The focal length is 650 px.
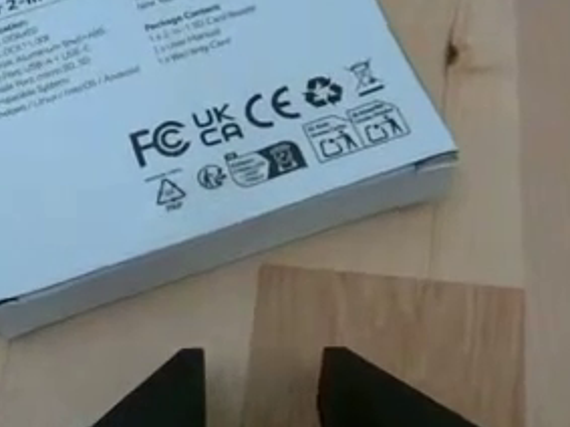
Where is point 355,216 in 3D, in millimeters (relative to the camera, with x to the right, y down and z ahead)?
(13, 1, 125)

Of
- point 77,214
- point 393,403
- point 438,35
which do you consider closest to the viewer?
point 393,403

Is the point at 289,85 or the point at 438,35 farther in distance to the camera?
the point at 438,35

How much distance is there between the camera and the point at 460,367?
11.6 cm

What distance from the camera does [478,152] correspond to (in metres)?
0.134

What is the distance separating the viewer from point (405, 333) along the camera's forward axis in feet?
0.389

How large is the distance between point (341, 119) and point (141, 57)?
4.0cm

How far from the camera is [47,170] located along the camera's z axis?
0.114m

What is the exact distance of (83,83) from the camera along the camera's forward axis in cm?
12.2

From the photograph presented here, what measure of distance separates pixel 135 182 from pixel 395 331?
5.3 centimetres

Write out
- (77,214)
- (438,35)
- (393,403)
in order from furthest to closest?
1. (438,35)
2. (77,214)
3. (393,403)

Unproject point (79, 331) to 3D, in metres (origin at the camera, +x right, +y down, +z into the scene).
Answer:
(-0.039, 0.022, 0.118)

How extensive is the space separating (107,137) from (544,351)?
8.6 cm

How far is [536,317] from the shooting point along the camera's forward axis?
120mm

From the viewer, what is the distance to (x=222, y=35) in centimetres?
12.7

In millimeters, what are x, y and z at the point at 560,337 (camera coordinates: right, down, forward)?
(48, 22, 119)

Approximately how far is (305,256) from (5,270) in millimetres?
54

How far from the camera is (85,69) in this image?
4.84 inches

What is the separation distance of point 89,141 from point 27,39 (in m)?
0.028

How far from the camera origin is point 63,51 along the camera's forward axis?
12.5cm

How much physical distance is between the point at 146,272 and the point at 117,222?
0.011 meters

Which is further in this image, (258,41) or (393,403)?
(258,41)

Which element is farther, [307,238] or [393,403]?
[307,238]
